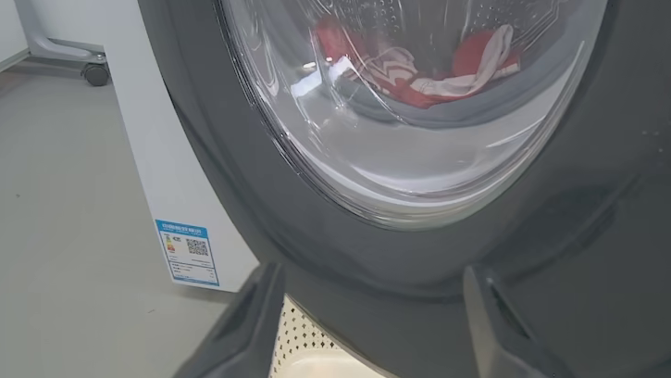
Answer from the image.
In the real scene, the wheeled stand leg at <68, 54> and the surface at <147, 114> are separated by 0.752 m, point to point.
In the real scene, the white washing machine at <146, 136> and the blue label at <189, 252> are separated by 0.165 m, point to point.
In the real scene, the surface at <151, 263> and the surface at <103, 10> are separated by 0.388 m, point to point.
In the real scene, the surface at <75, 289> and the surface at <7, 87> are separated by 0.741 m, point to point.
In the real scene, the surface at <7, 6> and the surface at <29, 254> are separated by 0.586 m, point to point.
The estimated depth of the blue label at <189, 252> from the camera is 0.589 m.
